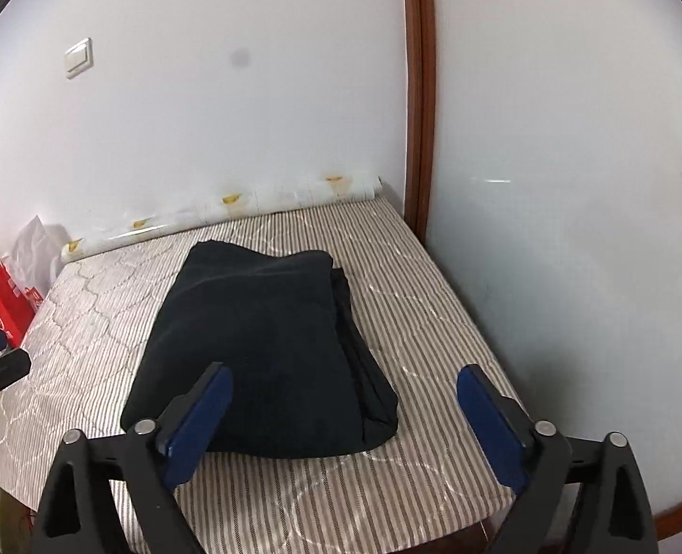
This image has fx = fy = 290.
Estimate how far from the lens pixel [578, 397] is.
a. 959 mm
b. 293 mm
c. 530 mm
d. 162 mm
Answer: b.
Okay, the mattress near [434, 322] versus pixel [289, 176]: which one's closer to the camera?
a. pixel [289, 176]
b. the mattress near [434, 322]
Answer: b.
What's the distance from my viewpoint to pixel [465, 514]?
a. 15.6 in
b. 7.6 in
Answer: b.
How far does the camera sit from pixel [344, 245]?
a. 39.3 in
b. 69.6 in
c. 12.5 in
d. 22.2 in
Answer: d.
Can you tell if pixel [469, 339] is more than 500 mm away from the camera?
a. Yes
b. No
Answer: b.
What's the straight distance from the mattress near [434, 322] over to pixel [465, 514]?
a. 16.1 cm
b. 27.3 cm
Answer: b.
